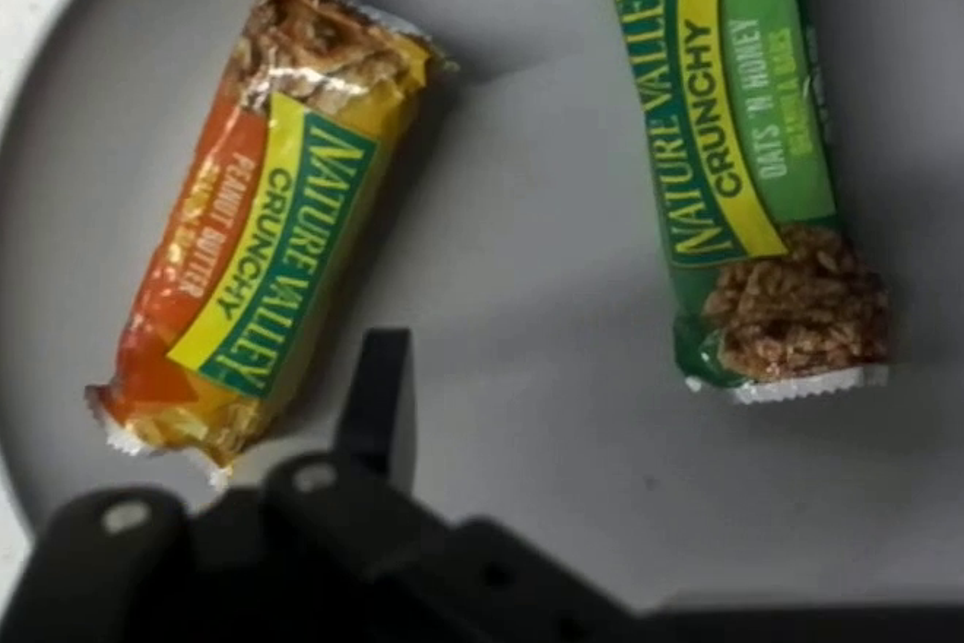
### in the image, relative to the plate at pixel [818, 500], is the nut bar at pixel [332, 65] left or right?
left

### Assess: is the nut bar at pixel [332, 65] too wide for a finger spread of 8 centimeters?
no

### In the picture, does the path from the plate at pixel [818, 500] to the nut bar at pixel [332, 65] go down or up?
up

